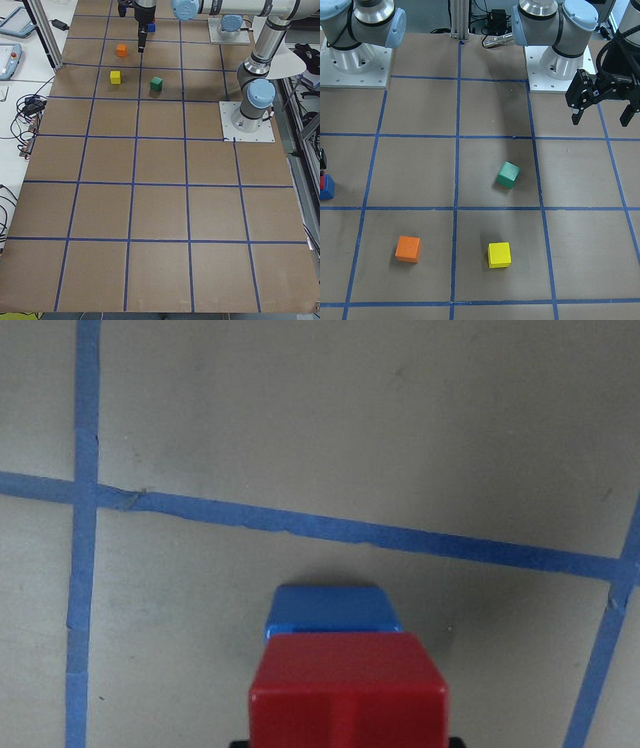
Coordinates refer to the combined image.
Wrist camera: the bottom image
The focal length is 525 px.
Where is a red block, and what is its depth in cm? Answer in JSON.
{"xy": [347, 720], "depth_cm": 13.0}
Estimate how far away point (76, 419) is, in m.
0.217
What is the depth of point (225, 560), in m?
0.231
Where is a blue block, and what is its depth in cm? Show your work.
Pixel: (332, 611)
Edges: (269, 613), (392, 604)
Span in pixels = √((392 - 269)² + (613 - 604)²) = 123 px
Physical span ≈ 4.9 cm
Depth = focal length · physical span / span in pixels = 525 · 4.9 / 123 = 20.9 cm
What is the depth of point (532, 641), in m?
0.239
